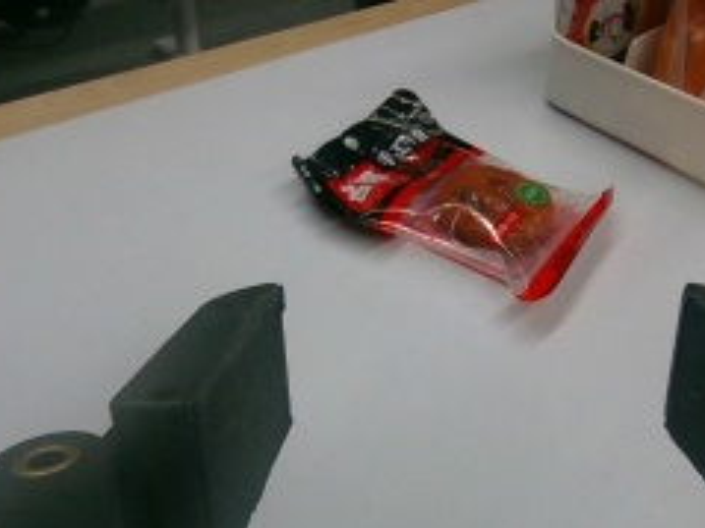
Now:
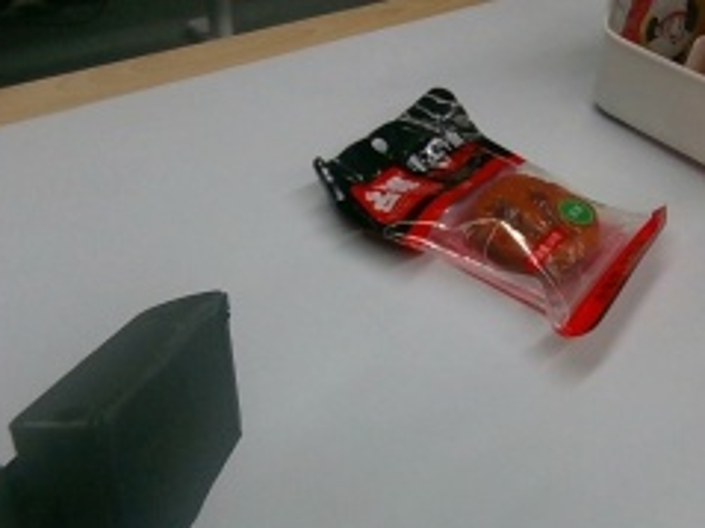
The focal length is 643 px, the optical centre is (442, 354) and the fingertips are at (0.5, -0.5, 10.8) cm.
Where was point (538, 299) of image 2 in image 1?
[500, 272]
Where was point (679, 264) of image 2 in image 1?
[628, 237]
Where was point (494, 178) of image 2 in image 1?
[457, 168]
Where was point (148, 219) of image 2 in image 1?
[146, 219]
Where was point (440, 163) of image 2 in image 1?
[408, 157]
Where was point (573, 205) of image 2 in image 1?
[529, 188]
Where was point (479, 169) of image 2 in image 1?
[443, 161]
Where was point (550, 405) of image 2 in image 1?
[516, 366]
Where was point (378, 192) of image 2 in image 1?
[351, 185]
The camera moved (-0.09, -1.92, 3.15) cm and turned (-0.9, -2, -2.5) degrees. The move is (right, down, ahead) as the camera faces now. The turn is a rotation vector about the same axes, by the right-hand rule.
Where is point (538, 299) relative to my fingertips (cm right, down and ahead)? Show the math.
Same point in image 1: (500, 272)
Lens distortion: small
Without the rotation = (500, 272) rotated by (0.9, 2, 2.5) degrees = (527, 264)
Shift in y = 264 - 299 = -35 px
Pixels from centre = 264 - 354 = -90 px
Depth = (focal length × move down - pixels from centre × move ahead) / shift = (643 × (-1.92) - (-90) × 3.15) / (-35) = (-1234.56 - (-283.5)) / (-35) = -951.06 / (-35) = 27.2 cm
Right of the camera = (x - centre x) × depth / focal length = (538 - 442) × 27.2 / 643 = 4.1 cm
Down from the camera = (y - centre y) × depth / focal length = (299 - 354) × 27.2 / 643 = -2.3 cm
Offset = (right, down, depth) - fingertips = (4.1, -2.3, 27.2) - (0.5, -0.5, 10.8) = (3.6, -1.8, 16.4) cm
Between the fingers? no
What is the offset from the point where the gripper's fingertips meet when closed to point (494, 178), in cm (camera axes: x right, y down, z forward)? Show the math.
Same point in image 1: (457, 168)
Lens distortion: small
Without the rotation = (457, 168) rotated by (0.9, 2, 2.5) degrees = (488, 158)
Shift in y = 158 - 178 = -20 px
Pixels from centre = 158 - 354 = -196 px
Depth = (focal length × move down - pixels from centre × move ahead) / shift = (643 × (-1.92) - (-196) × 3.15) / (-20) = (-1234.56 - (-617.4)) / (-20) = -617.16 / (-20) = 30.9 cm
Right of the camera = (x - centre x) × depth / focal length = (494 - 442) × 30.9 / 643 = 2.5 cm
Down from the camera = (y - centre y) × depth / focal length = (178 - 354) × 30.9 / 643 = -8.5 cm
Offset = (right, down, depth) - fingertips = (2.5, -8.5, 30.9) - (0.5, -0.5, 10.8) = (2.0, -8.0, 20.1) cm
Between the fingers? no
